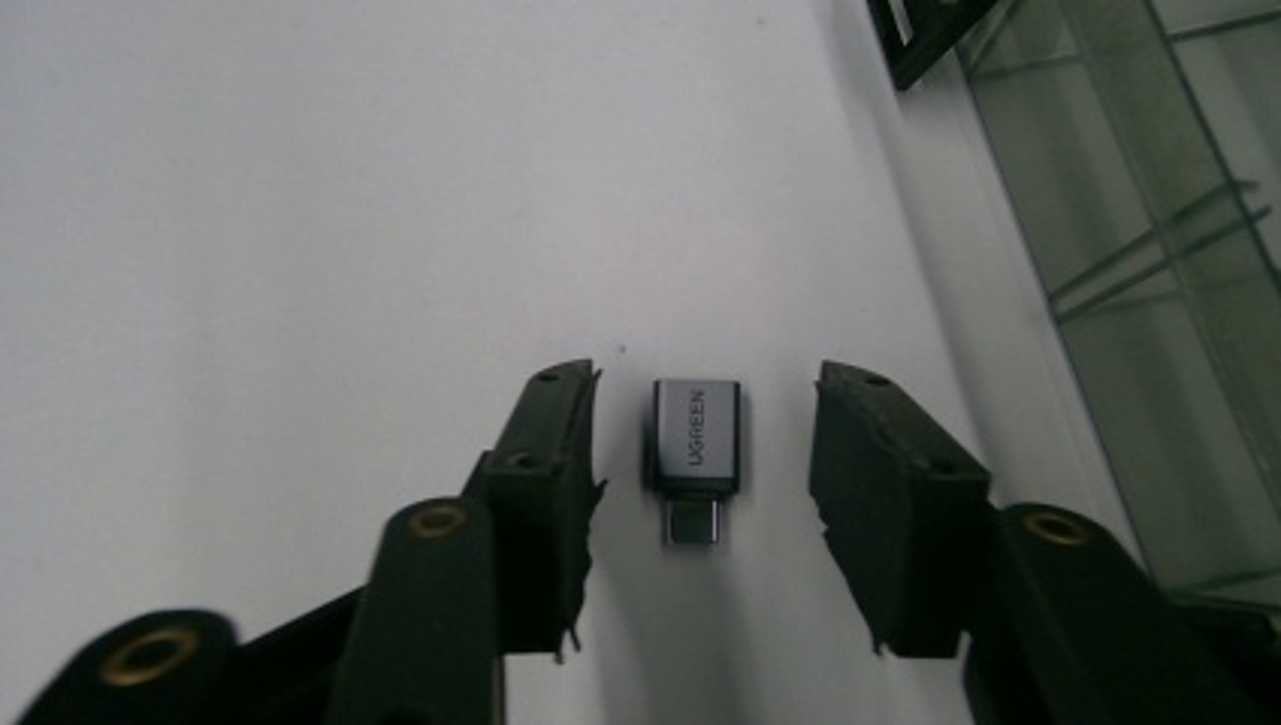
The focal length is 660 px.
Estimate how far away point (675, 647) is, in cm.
10.6
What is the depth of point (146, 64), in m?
0.139
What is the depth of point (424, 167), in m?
0.129
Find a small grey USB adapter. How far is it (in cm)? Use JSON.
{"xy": [696, 403], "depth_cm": 10.7}
